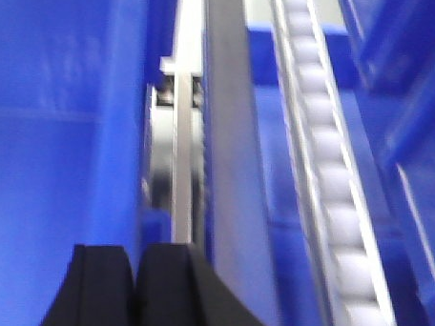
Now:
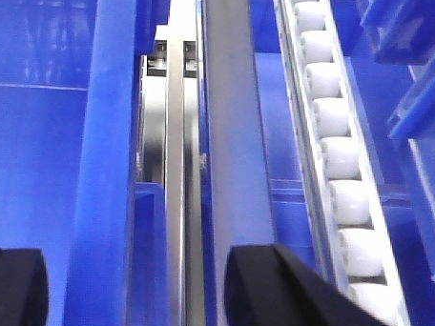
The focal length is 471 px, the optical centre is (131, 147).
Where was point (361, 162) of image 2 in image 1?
[354, 192]
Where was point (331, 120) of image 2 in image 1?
[326, 151]
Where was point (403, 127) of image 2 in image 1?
[394, 157]
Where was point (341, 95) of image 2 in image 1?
[335, 128]
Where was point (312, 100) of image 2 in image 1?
[309, 133]
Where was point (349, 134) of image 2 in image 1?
[344, 165]
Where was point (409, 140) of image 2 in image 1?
[399, 171]
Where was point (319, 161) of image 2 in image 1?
[315, 190]
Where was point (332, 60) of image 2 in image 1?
[328, 96]
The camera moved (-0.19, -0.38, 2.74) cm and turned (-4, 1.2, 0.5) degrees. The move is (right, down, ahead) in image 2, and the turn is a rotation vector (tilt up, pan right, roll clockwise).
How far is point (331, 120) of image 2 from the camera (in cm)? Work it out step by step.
In image 1: (326, 151)
Lens distortion: small
Without the rotation = (326, 151) rotated by (4, -1.2, -0.5) degrees = (315, 117)
Disparity in x = 315 - 331 = -16 px
Pixels from centre = 315 - 131 = 184 px
Depth = (focal length · move right - pixels from centre · move ahead) / disparity = (471 · (-0.19) - 184 · 2.74) / (-16) = (-89.49 - 504.16) / (-16) = -593.65 / (-16) = 37.1 cm
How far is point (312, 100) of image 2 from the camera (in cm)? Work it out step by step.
In image 1: (309, 133)
Lens distortion: small
Without the rotation = (309, 133) rotated by (4, -1.2, -0.5) degrees = (298, 99)
Disparity in x = 298 - 312 = -14 px
Pixels from centre = 298 - 131 = 167 px
Depth = (focal length · move right - pixels from centre · move ahead) / disparity = (471 · (-0.19) - 167 · 2.74) / (-14) = (-89.49 - 457.58) / (-14) = -547.07 / (-14) = 39.1 cm
